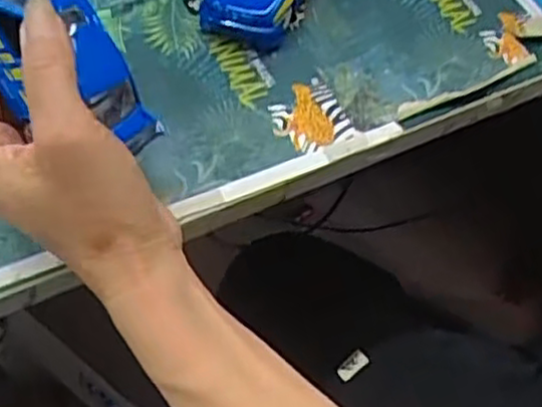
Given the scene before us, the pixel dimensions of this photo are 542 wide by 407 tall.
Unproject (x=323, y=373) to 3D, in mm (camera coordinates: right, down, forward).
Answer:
(39, 125, 554)

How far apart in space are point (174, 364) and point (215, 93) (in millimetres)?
173

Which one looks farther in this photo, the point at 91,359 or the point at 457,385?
the point at 91,359

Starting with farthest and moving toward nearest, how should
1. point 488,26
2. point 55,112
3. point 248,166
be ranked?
point 488,26 → point 248,166 → point 55,112

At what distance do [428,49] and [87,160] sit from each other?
0.772 feet

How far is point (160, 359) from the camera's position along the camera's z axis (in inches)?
12.14

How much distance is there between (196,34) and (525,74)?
0.192 m

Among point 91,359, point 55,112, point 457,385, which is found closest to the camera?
point 55,112

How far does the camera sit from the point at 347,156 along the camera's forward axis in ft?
1.336

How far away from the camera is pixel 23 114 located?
1.127ft

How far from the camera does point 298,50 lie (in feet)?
1.449

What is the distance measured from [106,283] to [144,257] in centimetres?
2.0

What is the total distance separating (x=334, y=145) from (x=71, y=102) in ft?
0.520

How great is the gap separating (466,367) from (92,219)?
34.8cm

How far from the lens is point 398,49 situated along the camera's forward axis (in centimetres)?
44.4

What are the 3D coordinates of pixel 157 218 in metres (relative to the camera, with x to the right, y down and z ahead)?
(-0.049, 0.007, 0.325)

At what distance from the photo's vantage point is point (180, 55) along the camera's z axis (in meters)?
0.438

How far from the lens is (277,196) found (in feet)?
1.322

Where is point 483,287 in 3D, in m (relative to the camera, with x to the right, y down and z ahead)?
(0.312, 0.124, 1.109)

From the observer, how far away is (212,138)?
41.2 cm

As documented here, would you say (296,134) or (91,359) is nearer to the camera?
(296,134)

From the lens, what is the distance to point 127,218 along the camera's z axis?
1.014ft

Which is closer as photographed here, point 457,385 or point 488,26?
point 488,26
